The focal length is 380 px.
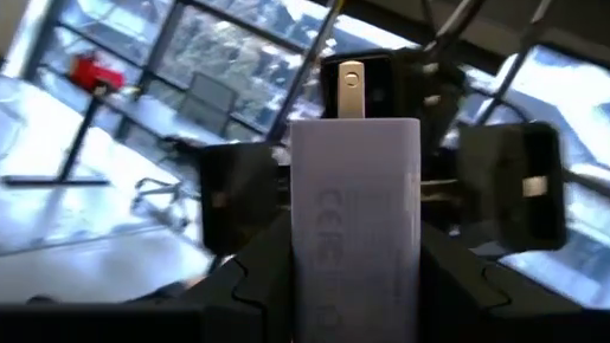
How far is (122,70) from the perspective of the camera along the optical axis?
3982mm

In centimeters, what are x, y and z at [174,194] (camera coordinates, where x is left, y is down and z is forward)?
(109.4, 19.3, 324.0)

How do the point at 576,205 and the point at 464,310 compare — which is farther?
the point at 576,205

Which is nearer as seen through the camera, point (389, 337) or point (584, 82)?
point (389, 337)

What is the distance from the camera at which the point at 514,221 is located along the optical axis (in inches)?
6.79

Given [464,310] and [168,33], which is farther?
[168,33]

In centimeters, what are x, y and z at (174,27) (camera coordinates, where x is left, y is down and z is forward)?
(130.9, -144.8, 382.5)

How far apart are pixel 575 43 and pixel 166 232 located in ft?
10.812

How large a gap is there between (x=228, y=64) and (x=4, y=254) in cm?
245.6

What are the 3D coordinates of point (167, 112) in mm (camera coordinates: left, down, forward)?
(945, -405, 2641)

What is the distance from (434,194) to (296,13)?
3.588m

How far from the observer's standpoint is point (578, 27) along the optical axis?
2.753m

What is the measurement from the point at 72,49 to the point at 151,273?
10.436 ft

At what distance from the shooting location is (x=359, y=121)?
7.9cm

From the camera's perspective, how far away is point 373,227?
0.080 meters

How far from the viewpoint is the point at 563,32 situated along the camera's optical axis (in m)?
2.787

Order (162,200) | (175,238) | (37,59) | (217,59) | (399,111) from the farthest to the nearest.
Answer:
1. (37,59)
2. (217,59)
3. (162,200)
4. (175,238)
5. (399,111)

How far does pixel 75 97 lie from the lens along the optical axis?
4055 millimetres

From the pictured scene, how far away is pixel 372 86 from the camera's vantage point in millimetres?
215

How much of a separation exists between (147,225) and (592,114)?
3.379 m

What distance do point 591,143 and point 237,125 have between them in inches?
116.10

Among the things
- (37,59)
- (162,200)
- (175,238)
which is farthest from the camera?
(37,59)

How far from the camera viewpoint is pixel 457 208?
0.187m
